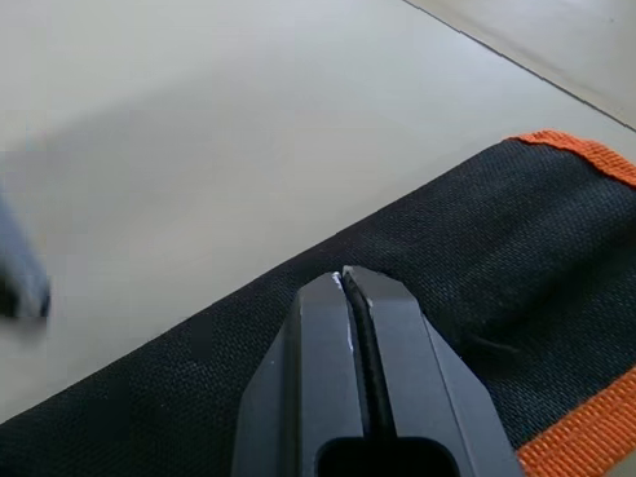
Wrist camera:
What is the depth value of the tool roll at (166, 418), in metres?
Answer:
Around 0.089 m.
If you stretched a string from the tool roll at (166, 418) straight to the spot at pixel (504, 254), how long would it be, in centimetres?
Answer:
Estimated: 7.7 cm.
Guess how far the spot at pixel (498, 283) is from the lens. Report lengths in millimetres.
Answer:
The depth is 106 mm.
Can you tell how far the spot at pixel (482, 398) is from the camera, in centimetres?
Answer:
Depth: 6.4 cm.
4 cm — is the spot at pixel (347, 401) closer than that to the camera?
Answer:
nope
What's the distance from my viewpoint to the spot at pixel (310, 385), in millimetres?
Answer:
Its depth is about 63 mm.
